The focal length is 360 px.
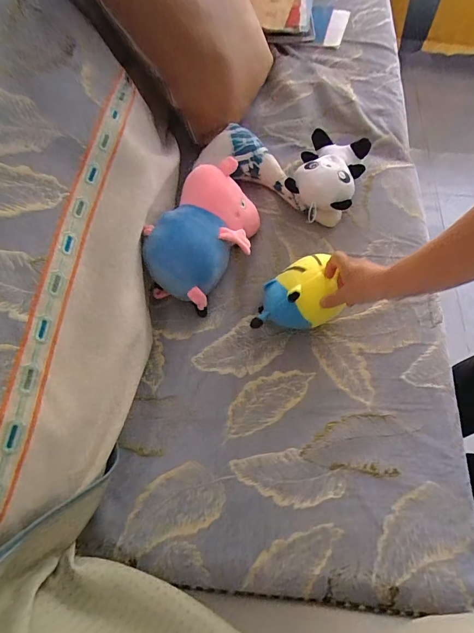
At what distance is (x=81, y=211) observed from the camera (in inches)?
20.59

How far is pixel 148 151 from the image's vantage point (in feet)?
2.096

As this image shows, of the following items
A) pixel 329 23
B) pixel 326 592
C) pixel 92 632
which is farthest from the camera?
pixel 329 23

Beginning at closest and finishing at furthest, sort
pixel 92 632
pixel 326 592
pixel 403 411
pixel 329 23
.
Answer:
pixel 92 632 < pixel 326 592 < pixel 403 411 < pixel 329 23

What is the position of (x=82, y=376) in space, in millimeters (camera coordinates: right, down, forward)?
(-198, 77, 466)

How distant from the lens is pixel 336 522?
523 mm

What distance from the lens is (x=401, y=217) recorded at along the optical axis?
750mm

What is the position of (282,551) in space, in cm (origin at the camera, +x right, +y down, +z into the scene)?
(6.3, 32.8, 50.6)

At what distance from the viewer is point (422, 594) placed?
0.487 m

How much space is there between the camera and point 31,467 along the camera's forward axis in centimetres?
40.7

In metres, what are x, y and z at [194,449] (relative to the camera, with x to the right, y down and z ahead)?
(-0.066, 0.206, 0.562)

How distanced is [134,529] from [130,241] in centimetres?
42.3

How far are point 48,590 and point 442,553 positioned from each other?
51.6 centimetres

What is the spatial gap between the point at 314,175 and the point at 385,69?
1.519 feet

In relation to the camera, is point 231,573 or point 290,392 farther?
point 290,392

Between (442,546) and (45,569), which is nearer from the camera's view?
(45,569)

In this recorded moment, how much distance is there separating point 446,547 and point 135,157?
75.6 centimetres

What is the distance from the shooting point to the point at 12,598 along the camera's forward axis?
1.284 ft

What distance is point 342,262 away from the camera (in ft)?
1.862

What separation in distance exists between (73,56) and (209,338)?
1.646 feet

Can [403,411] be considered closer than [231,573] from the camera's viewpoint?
No

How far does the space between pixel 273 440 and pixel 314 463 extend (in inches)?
2.71

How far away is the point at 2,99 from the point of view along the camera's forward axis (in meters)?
0.493
